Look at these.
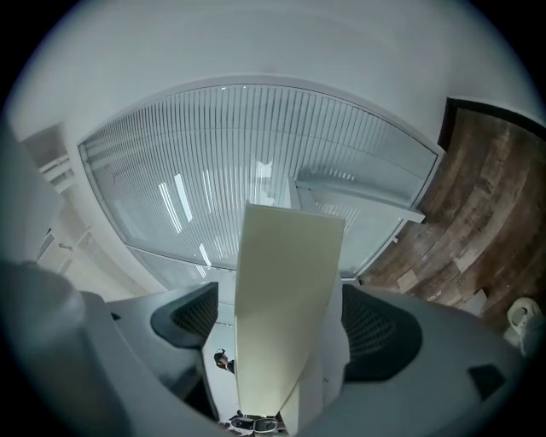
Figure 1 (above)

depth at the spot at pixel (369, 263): 82.3 centimeters
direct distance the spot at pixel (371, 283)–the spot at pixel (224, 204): 112.8 centimeters
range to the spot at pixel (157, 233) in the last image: 75.5 centimeters
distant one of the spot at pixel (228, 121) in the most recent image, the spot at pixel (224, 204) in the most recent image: the spot at pixel (224, 204) in the most recent image
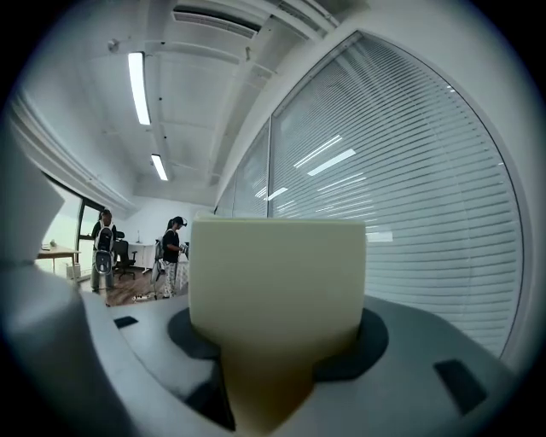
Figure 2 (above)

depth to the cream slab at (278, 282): 5.8 centimeters
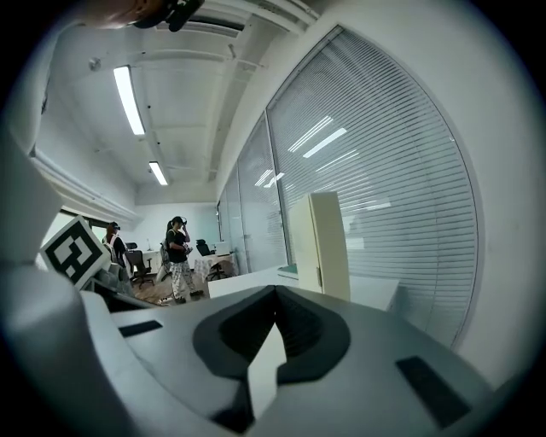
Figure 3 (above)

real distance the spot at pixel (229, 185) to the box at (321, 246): 267.4 centimeters
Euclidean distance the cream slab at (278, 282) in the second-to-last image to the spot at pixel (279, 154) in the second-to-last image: 96.8 centimeters
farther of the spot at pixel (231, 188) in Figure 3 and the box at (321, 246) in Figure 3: the spot at pixel (231, 188) in Figure 3
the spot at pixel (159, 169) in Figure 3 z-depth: 237.5 centimeters
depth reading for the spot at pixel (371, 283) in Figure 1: 77.4 centimeters
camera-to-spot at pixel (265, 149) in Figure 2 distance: 111.8 centimeters
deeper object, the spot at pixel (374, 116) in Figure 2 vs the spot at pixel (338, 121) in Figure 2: the spot at pixel (338, 121) in Figure 2
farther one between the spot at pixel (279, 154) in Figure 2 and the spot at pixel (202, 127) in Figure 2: the spot at pixel (202, 127) in Figure 2
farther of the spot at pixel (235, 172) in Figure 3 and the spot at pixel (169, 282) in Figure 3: the spot at pixel (169, 282) in Figure 3
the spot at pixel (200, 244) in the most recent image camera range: 321.9 centimeters
